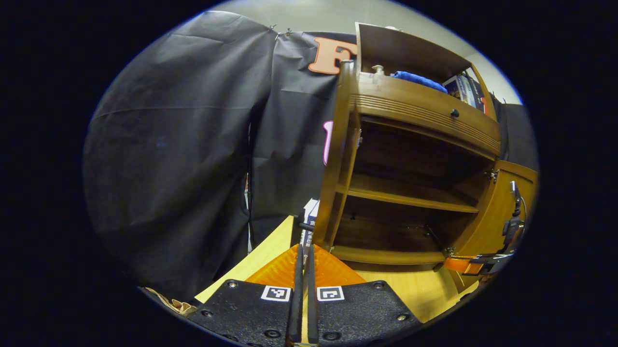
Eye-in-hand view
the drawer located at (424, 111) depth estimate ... 27.5 cm
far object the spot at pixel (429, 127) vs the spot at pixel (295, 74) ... the spot at pixel (295, 74)
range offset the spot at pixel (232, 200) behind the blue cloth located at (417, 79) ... 32.7 cm
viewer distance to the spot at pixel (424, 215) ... 63.5 cm
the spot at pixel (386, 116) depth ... 30.7 cm
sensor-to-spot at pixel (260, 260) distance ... 49.2 cm
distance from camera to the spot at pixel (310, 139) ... 71.7 cm
